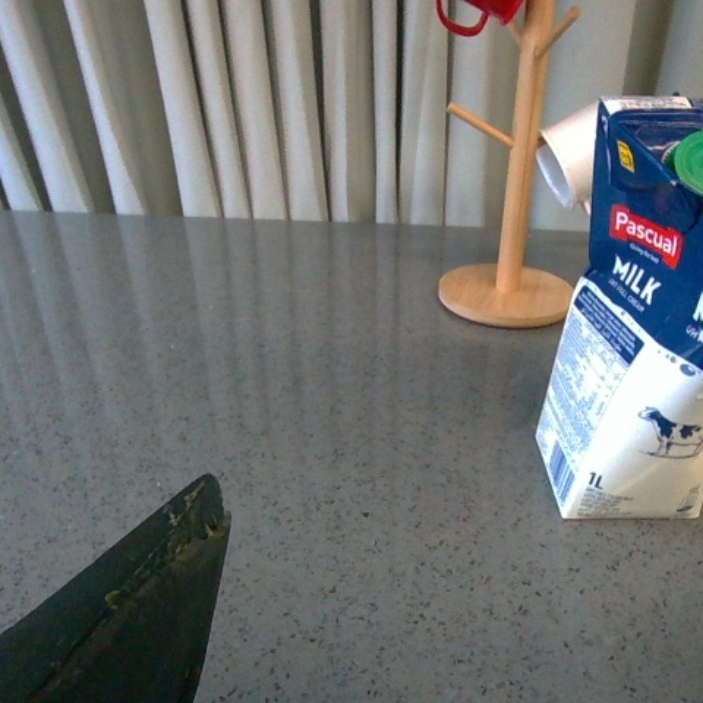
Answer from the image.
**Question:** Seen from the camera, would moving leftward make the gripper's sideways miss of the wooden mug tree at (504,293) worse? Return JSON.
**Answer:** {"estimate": "yes"}

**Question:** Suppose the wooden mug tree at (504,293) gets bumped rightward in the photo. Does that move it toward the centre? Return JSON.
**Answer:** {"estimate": "no"}

